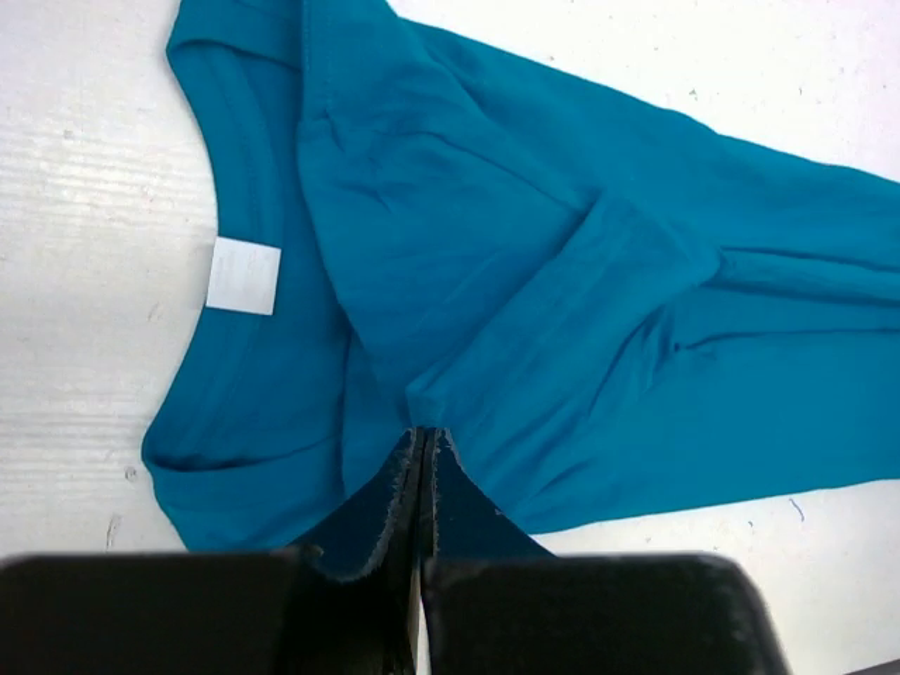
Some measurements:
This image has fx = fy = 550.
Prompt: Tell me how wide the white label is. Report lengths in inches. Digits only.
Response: 0.9

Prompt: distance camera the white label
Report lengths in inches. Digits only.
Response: 7.9

